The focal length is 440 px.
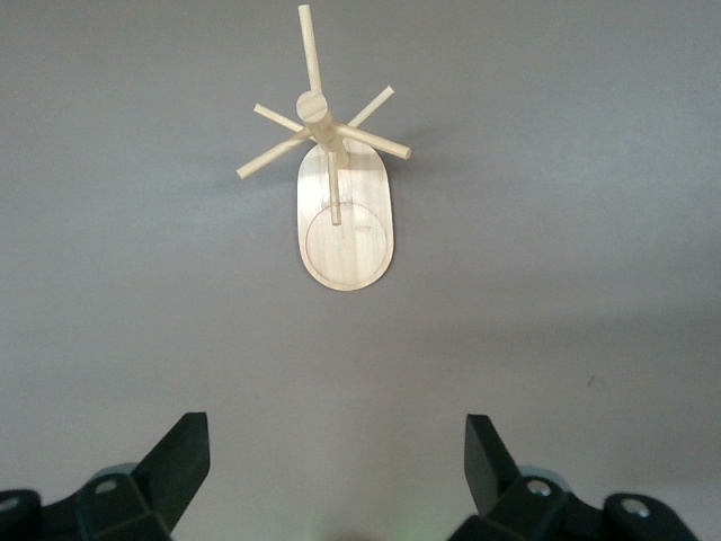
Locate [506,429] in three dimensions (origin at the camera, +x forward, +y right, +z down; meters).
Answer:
(0.672, 0.220, 0.239)

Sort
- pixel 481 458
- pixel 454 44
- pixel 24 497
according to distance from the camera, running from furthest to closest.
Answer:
pixel 454 44 → pixel 481 458 → pixel 24 497

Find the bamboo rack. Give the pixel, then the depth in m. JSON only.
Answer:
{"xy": [336, 182], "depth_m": 0.479}

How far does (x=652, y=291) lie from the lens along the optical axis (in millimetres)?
644

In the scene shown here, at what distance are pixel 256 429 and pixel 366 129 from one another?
49.0cm

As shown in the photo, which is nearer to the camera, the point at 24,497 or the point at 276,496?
the point at 24,497

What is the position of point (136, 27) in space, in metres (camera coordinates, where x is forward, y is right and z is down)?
(0.624, -0.328, -0.357)

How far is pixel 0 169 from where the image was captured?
650mm

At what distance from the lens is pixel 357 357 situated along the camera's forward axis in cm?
66.7

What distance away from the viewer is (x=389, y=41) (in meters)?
0.618

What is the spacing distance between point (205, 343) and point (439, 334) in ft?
1.178

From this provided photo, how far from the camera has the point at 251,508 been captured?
700 mm

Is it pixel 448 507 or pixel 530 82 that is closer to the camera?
pixel 530 82

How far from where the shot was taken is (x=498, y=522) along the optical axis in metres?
0.087

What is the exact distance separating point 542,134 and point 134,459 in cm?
80.3

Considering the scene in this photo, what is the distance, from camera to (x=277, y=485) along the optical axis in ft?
2.276

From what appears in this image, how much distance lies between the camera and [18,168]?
65.0cm

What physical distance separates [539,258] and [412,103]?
0.292 meters
